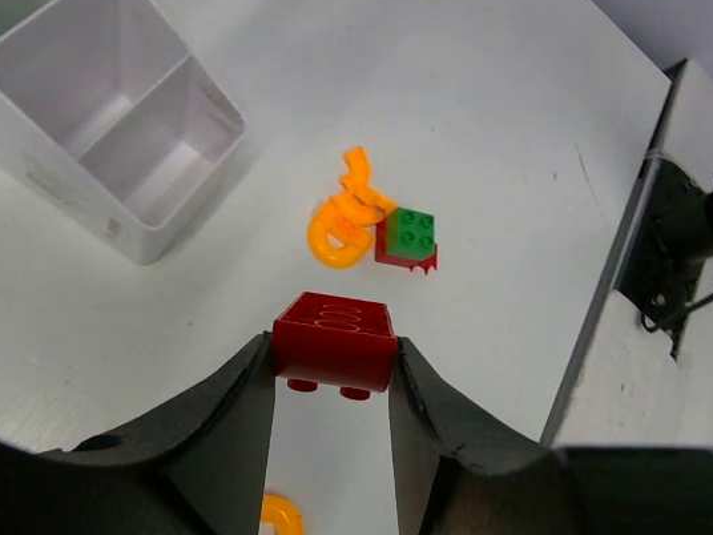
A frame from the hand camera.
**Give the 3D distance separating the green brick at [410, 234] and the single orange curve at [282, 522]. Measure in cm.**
I'd say 21.2 centimeters.

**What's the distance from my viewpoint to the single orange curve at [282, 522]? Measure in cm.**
32.0 centimeters, roughly.

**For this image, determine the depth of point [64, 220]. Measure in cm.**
It's roughly 32.4 centimeters from the lens.

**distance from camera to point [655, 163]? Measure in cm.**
It's roughly 58.5 centimeters from the lens.

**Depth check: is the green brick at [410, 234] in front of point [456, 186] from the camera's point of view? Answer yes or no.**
yes

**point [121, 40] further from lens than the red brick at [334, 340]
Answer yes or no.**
yes

